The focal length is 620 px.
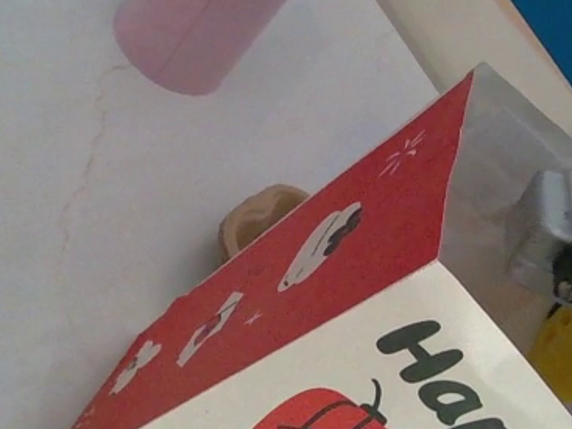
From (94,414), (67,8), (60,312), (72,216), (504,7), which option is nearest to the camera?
(94,414)

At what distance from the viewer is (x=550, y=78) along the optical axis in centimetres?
73.7

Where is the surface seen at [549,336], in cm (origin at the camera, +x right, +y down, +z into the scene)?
(11.4, 5.2, 26.4)

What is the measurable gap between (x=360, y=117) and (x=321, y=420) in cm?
50.8

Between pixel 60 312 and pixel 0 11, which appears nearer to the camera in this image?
pixel 60 312

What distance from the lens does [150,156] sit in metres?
0.455

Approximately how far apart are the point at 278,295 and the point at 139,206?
0.250m

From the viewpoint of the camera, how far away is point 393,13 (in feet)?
2.820

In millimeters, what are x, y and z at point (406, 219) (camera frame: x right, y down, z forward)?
(31, 1, 158)

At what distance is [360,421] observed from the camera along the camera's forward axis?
0.167m

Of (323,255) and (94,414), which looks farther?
(94,414)

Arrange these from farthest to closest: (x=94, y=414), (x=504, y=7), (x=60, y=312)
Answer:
(x=504, y=7) > (x=60, y=312) > (x=94, y=414)

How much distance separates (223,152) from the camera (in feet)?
1.649

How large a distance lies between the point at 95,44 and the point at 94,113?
70 millimetres

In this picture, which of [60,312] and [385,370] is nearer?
[385,370]

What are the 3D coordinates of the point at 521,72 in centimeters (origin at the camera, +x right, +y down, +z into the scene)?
(29.6, -17.8, 76.0)

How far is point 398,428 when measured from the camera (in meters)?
0.162

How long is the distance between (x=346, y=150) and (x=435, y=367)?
0.471 m

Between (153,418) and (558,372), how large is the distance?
0.559ft

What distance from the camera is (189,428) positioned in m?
0.207

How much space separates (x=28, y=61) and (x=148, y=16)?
0.094 meters

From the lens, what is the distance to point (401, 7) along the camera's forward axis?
85.0cm

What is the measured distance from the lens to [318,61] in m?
0.656
